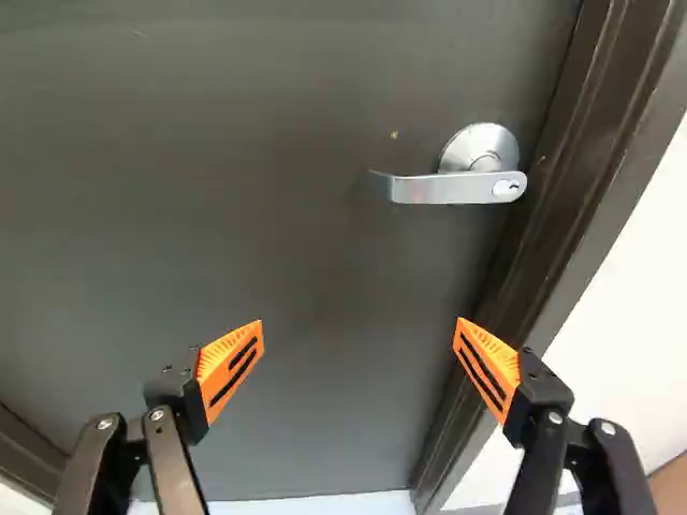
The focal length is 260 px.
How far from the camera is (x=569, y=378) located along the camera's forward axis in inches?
17.09

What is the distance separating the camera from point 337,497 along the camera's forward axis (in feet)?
2.579

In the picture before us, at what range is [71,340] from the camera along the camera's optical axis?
0.389 m

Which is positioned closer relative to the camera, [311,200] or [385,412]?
[311,200]

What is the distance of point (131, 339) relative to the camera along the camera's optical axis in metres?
0.393

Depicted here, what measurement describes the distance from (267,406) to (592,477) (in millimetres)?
524

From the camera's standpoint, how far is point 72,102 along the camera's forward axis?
8.92 inches

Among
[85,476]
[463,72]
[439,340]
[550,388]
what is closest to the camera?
[85,476]

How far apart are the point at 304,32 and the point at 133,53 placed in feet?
0.488

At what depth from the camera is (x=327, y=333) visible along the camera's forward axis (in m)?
0.406

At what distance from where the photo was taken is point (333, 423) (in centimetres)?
55.8

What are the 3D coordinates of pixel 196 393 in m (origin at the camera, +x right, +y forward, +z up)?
(-0.071, 0.116, -0.057)

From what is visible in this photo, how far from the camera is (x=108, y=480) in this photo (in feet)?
0.290

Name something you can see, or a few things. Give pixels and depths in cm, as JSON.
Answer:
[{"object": "lever handle", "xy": [457, 190], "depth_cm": 22.4}, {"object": "door", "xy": [267, 204], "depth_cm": 29.0}]

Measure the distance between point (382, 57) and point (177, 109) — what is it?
0.195 m

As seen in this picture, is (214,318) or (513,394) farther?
(214,318)

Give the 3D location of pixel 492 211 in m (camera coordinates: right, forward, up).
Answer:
(0.170, 0.311, 0.069)

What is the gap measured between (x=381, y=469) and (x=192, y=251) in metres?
0.757
